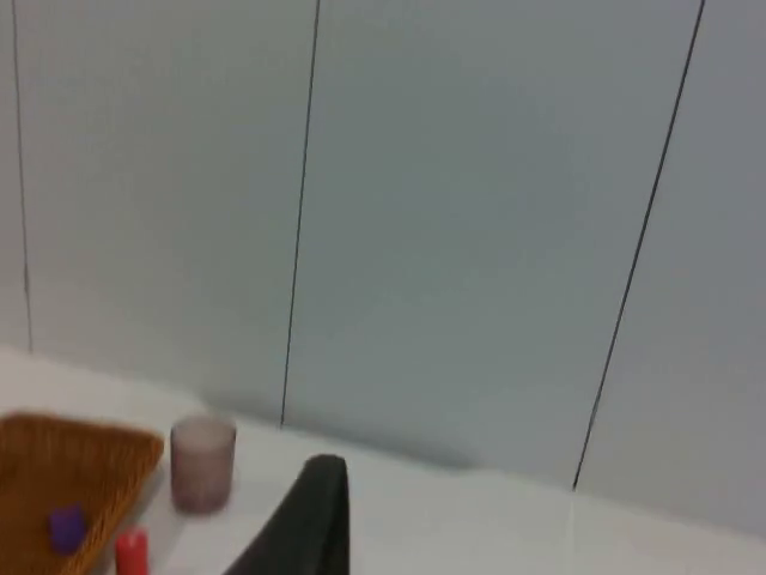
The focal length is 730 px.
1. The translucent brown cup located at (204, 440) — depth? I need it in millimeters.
819 millimeters
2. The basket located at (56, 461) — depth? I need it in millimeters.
839 millimeters
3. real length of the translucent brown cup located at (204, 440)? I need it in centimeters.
10.6 centimeters
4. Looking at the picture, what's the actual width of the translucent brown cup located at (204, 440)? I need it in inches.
2.5 inches
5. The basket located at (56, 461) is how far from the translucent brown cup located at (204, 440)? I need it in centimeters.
17.5 centimeters
